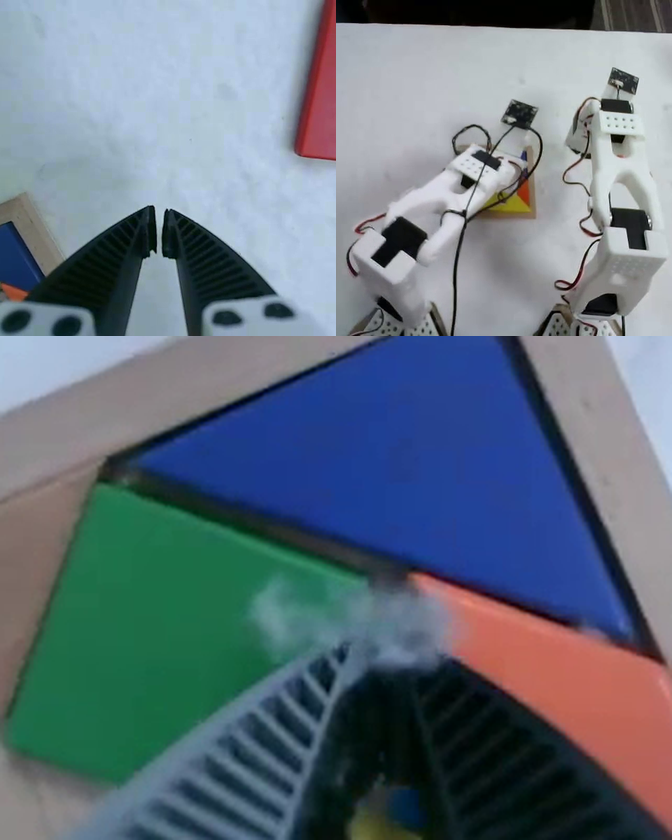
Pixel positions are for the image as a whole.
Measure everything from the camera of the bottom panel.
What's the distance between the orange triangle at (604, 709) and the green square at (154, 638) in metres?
0.052 m
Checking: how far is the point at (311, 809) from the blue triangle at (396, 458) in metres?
0.038 m
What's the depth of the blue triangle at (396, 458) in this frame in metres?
0.105 m
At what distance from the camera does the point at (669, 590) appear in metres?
0.109 m
